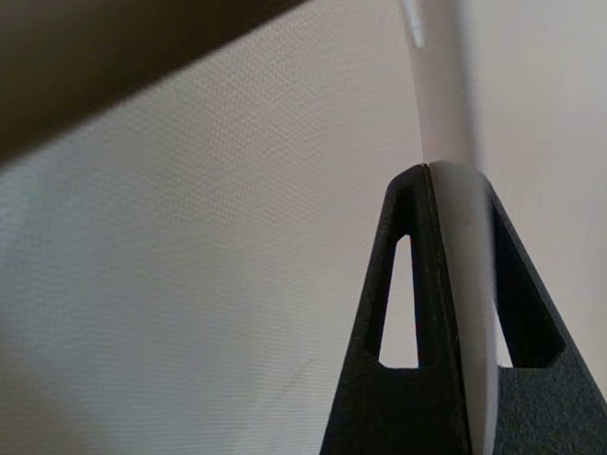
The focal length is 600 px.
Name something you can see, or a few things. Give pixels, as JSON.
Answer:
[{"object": "lever", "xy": [70, 9]}, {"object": "card", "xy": [452, 149]}]

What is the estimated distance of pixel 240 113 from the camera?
182 mm

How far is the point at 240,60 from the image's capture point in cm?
17.5

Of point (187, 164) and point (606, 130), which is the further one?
point (606, 130)

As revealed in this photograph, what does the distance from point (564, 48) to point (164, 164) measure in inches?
11.16

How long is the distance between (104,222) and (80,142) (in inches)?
0.92

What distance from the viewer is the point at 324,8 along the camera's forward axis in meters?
0.191

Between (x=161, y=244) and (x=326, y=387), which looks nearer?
(x=161, y=244)

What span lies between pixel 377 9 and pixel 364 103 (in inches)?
1.33

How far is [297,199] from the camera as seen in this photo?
21.4 centimetres

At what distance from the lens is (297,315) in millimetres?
237

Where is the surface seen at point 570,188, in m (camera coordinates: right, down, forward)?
(0.211, -0.031, 0.452)

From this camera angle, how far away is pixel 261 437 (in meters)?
0.247

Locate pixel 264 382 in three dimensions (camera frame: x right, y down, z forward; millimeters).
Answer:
(-14, 59, 235)

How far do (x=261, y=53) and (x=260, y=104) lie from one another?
0.016m

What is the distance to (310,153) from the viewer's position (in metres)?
0.211

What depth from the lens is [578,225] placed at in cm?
50.4

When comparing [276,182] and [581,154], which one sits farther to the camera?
[581,154]
